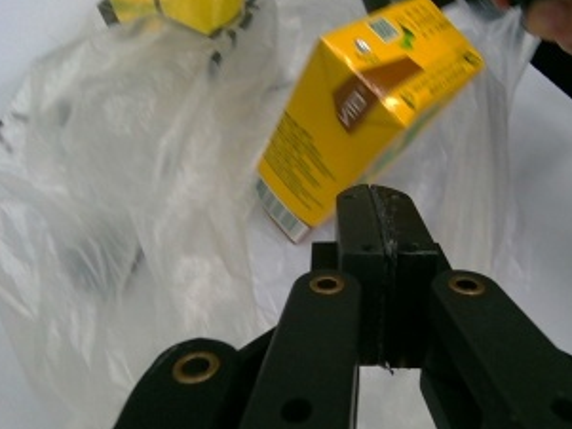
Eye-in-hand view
As far as I can tell, the spot at x=139, y=386 is 0.06 m from the camera.
Ranking the spot at x=103, y=312 and the spot at x=403, y=71 by depth, the farther comes out as the spot at x=103, y=312.
Measured point to point, the spot at x=225, y=317 and the carton located at x=363, y=101 are 0.12 m apart.
Given the carton located at x=363, y=101 and the spot at x=198, y=133, the farther one from the lens is the spot at x=198, y=133.
The picture puts the spot at x=462, y=198 at a depth of 0.26 m.
The distance from the camera to the spot at x=225, y=317 comes out to 0.19 m.
The z-distance from the camera to the spot at x=284, y=390 is 0.05 m.
